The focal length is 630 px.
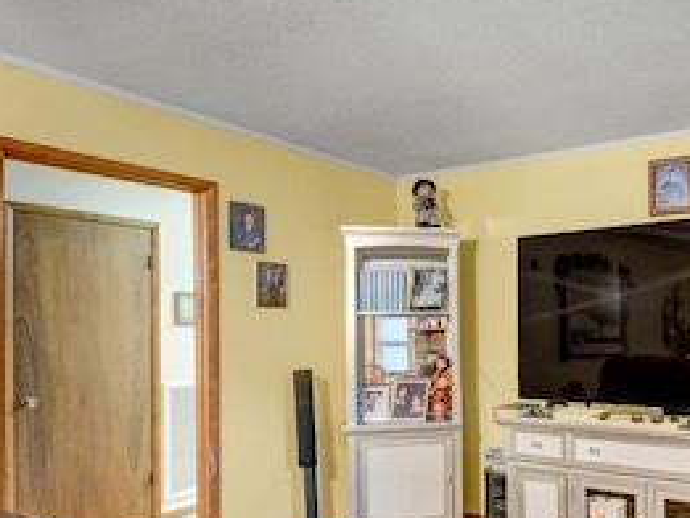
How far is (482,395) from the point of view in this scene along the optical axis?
3.89m

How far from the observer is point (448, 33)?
91.0 inches

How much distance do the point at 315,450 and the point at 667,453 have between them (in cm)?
195

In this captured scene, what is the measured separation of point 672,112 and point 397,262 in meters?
1.82

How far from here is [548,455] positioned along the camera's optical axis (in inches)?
109

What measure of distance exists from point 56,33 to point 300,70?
805 millimetres

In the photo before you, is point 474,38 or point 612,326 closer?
point 474,38

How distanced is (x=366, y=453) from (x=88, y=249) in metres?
2.23

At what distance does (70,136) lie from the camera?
3175 millimetres

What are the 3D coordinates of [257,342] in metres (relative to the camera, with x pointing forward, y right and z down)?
(3.68, -0.40, 0.46)

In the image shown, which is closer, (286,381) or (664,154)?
(664,154)

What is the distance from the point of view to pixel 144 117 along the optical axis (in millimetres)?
3404

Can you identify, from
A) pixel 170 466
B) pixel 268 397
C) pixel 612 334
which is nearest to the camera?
pixel 612 334

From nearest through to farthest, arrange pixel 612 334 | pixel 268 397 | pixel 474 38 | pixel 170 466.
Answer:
pixel 474 38, pixel 612 334, pixel 268 397, pixel 170 466

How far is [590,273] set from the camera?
291 centimetres

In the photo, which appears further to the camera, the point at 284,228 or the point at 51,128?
the point at 284,228

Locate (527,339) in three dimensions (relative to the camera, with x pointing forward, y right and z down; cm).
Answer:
(320, 98, 43)

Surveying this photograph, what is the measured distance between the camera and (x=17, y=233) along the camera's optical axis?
14.3 ft

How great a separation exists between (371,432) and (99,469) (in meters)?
1.88

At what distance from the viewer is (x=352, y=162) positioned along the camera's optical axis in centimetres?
418

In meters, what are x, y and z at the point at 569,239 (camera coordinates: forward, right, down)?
(3.03, 1.14, -0.11)

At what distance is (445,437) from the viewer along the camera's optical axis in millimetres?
3602

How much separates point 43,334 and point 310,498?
191cm
